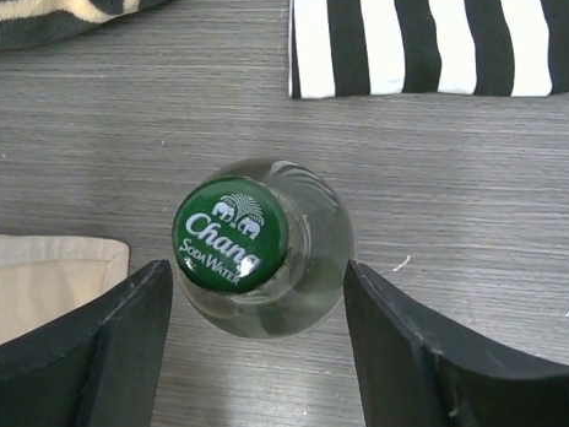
Find: distance between gripper tips and the green cap located at column 229, row 231. Tell me briefly.
Around 1.3 in, I'd say.
I need to know whether the bottle located at column 263, row 234 is less than 0.73 in from the hand's fingertips. Yes or no?
No.
After going 3.9 in forward, am I still short of the striped cloth located at column 412, row 4? Yes or no?
Yes.
